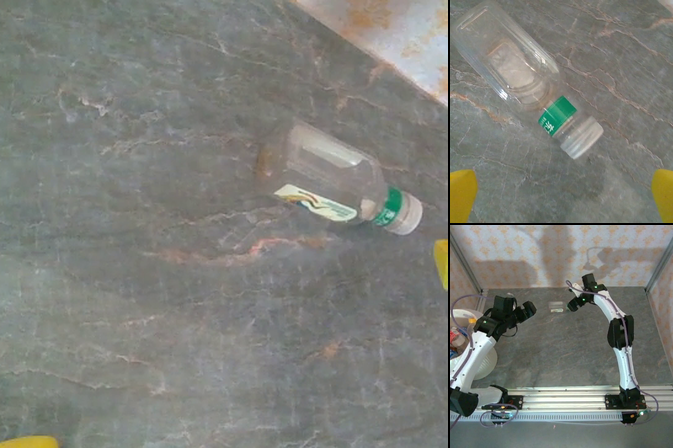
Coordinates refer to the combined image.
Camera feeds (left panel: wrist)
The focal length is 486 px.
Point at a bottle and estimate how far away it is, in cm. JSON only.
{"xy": [328, 186], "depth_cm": 41.7}
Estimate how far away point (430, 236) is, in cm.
54.3
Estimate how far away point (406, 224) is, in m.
0.468
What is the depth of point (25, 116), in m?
0.341
